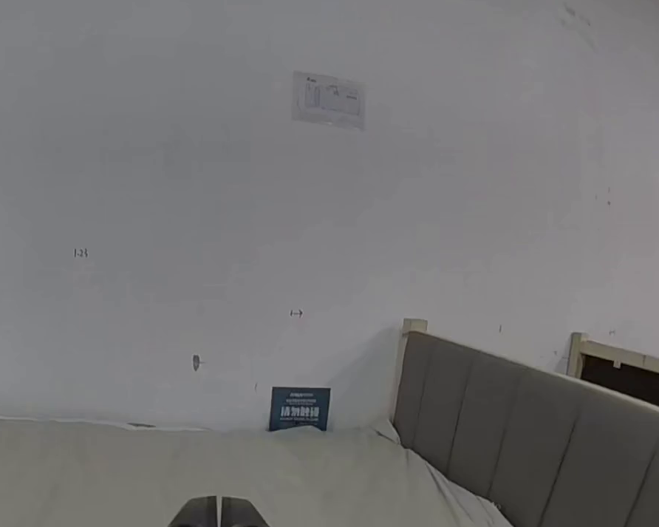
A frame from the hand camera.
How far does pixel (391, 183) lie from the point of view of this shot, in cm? It's 127.3 cm away.
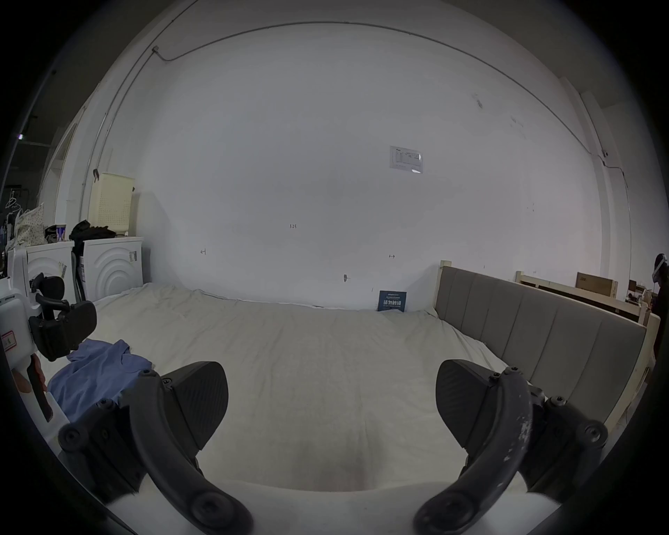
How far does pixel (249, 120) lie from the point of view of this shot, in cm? It's 104.3 cm away.
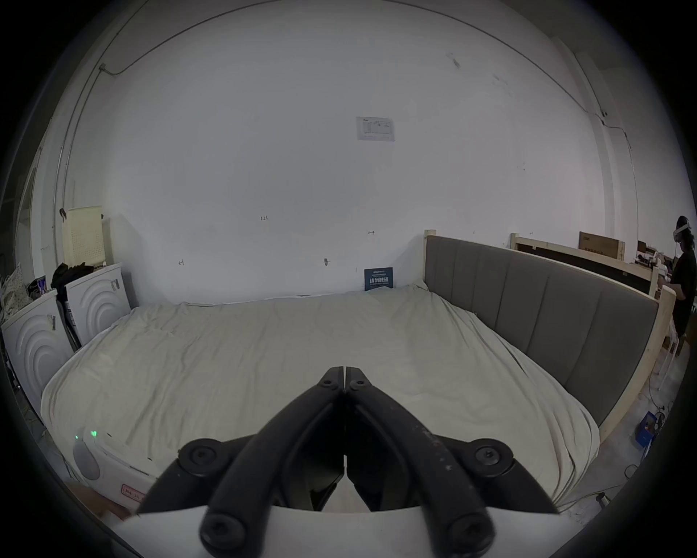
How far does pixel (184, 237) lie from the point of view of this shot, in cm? It's 102.5 cm away.
